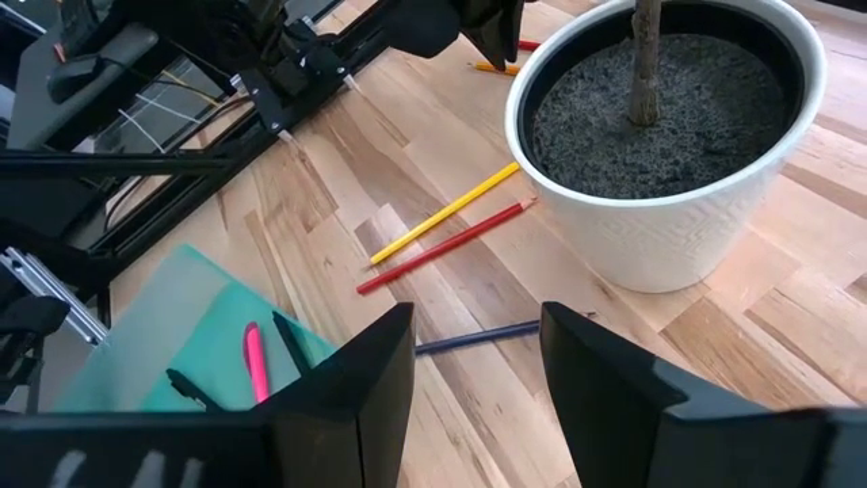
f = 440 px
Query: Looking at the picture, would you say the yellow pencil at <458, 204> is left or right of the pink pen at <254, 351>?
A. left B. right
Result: B
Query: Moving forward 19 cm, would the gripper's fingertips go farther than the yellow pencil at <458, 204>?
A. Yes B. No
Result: B
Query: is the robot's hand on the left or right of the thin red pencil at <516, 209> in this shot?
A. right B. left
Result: B
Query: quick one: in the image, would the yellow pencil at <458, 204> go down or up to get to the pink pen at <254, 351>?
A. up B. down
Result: B
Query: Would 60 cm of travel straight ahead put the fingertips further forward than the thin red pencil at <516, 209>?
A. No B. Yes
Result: B
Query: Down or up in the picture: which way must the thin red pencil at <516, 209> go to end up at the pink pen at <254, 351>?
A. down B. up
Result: A
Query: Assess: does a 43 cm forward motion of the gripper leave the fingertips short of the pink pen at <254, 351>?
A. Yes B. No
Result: B
